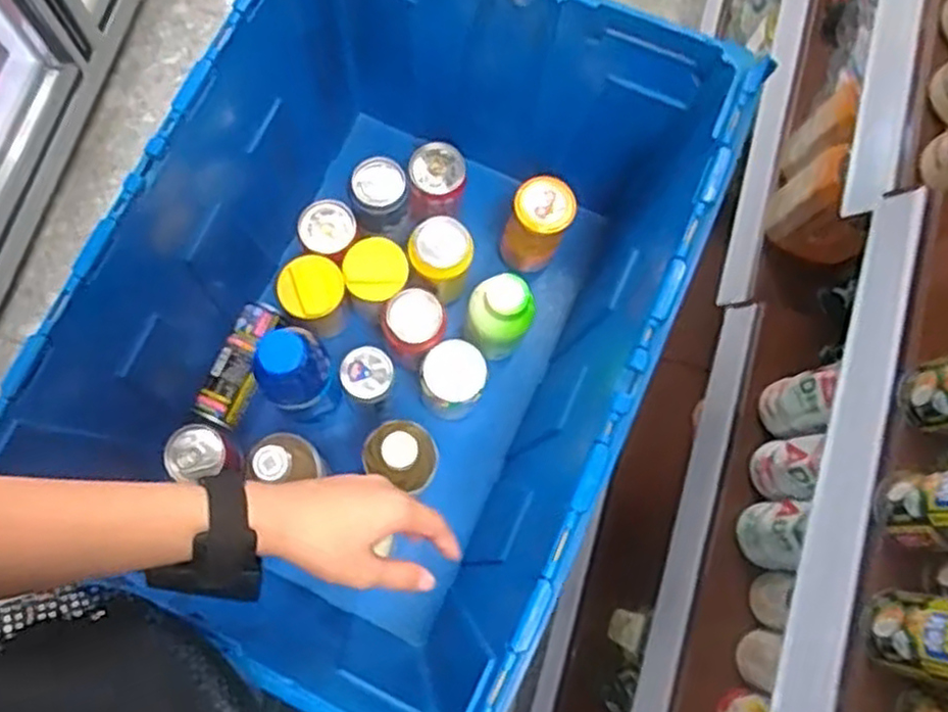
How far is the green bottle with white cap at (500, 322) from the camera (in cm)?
80.4
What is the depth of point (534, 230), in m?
0.795
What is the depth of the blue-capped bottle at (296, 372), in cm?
75.0
